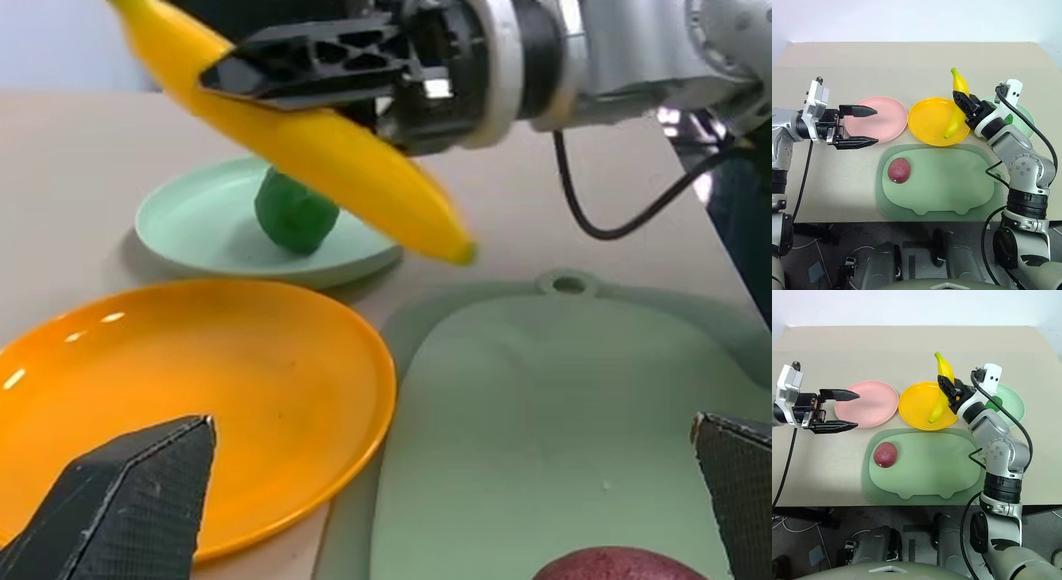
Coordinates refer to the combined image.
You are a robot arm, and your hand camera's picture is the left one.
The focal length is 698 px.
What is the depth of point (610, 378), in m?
0.33
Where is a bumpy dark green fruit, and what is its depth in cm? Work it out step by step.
Location: (297, 208)
Endpoints: (255, 195), (326, 237)
Apparent size = sqrt((326 - 255)^2 + (237 - 195)^2) = 82 px
True size ≈ 5.0 cm
Distance from the camera = focal length * true size / apparent size = 698 * 5.0 / 82 = 42.6 cm
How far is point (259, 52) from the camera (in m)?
0.23
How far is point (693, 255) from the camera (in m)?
0.44
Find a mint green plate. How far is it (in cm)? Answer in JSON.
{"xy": [204, 233], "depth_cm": 47.1}
